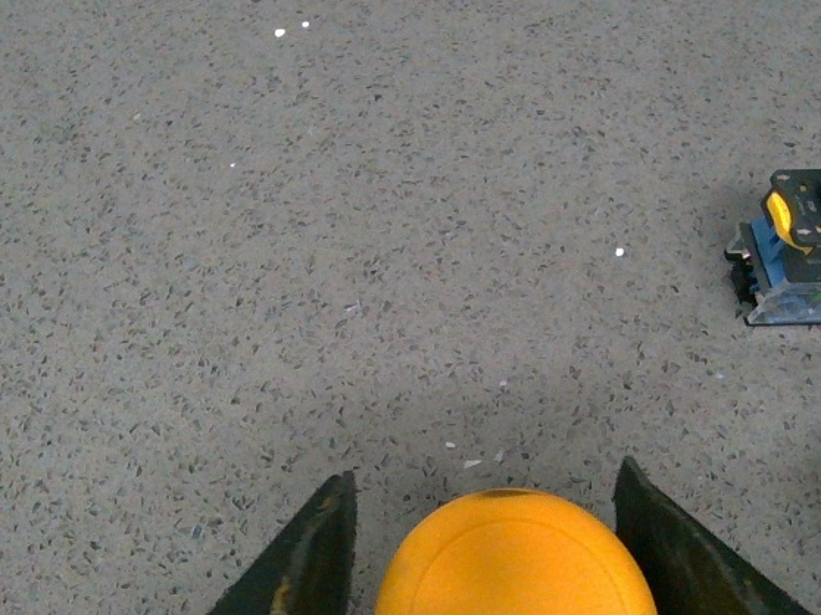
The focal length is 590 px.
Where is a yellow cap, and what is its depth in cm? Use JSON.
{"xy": [515, 602], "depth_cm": 7.5}
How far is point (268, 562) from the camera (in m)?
0.074
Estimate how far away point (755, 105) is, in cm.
22.4
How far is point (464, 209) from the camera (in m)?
0.205
